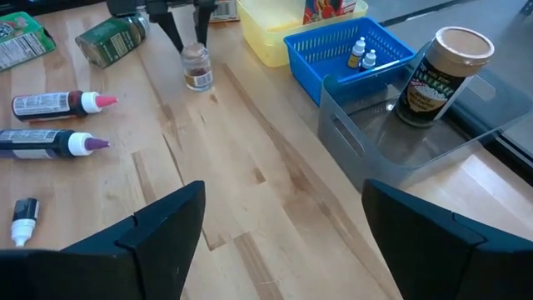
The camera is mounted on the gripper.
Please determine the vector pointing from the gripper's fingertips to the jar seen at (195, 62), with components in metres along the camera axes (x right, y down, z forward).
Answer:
(-0.107, -0.138, 0.266)
